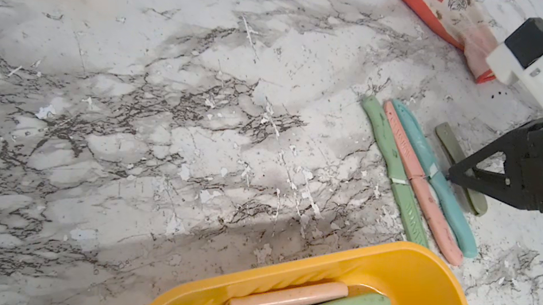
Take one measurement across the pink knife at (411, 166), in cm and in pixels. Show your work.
Actual size ~ 16.4 cm
Edges: (384, 108), (457, 265)
Size in the image = sqrt((457 - 384)**2 + (265 - 108)**2) = 173 px
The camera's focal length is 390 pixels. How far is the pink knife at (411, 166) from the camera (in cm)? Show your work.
Distance from the camera = focal length * actual size / size in the image = 390 * 16.4 / 173 = 37.0 cm
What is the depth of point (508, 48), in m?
0.32
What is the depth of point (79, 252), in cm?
25.1
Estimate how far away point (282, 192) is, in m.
0.33
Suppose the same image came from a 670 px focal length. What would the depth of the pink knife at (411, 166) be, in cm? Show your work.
Distance from the camera = focal length * actual size / size in the image = 670 * 16.4 / 173 = 63.5 cm
